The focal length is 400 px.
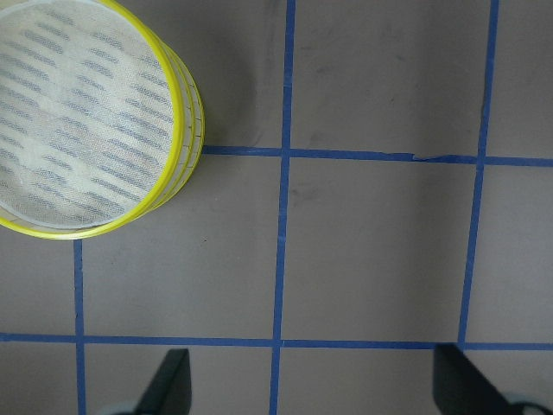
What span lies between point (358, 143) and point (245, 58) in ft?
0.531

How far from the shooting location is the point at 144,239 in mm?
479

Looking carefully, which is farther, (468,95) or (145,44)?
(468,95)

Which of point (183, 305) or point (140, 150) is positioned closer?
point (140, 150)

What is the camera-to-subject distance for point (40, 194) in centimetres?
37.6

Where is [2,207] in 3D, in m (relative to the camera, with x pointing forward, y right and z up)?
(0.361, -0.254, -0.002)

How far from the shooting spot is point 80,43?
1.177 feet

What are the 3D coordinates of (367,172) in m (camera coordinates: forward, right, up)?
(0.477, 0.102, 0.039)

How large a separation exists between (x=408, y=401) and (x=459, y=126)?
14.01 inches

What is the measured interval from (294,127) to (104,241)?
0.263 metres

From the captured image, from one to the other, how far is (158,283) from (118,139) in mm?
192

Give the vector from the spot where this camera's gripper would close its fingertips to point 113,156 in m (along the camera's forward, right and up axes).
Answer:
(0.218, -0.170, 0.106)

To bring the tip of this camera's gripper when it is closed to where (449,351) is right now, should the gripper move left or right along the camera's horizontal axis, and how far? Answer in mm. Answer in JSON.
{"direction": "right", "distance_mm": 47}

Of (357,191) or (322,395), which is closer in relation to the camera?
(357,191)

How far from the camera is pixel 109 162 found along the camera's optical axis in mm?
378

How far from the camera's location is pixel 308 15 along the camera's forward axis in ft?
1.474

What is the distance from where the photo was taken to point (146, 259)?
0.482 metres

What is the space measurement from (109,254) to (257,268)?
0.588 feet

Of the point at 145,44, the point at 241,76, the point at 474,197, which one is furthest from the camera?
the point at 474,197

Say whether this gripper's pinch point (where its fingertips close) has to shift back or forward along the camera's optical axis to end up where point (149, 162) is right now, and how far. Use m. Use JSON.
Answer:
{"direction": "forward", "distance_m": 0.219}

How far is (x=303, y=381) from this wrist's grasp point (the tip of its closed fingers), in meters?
0.389

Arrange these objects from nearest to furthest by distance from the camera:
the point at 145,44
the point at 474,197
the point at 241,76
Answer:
the point at 145,44 < the point at 241,76 < the point at 474,197

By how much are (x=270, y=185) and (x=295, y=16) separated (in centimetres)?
19.2

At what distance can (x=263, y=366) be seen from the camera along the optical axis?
506 mm

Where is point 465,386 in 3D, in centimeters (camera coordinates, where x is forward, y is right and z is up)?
(12.0, 5.5, -5.5)

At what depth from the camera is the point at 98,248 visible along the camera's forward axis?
0.478 metres

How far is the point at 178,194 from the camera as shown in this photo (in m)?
0.473
